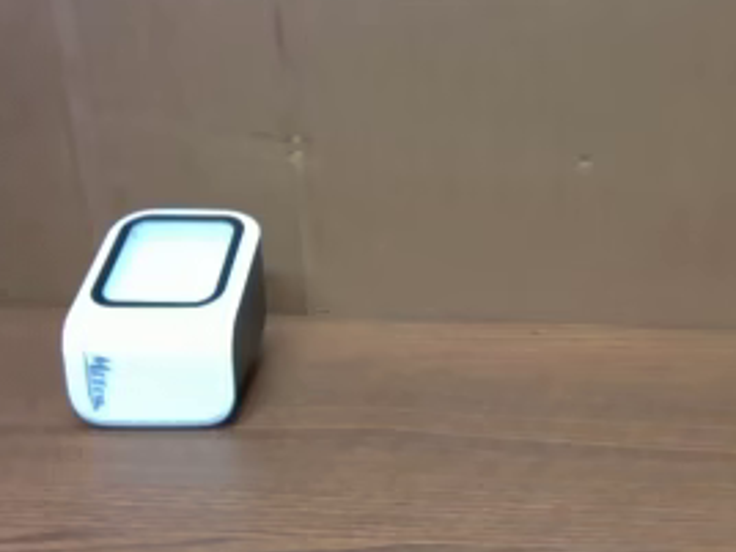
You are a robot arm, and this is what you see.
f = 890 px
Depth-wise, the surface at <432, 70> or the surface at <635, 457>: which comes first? surface at <635, 457>
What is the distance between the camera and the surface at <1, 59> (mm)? 650
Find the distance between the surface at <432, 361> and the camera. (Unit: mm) 584
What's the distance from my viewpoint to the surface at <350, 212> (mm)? 636
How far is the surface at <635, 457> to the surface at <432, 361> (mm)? 167
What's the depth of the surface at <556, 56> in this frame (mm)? 569
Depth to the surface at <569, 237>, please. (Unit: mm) 607
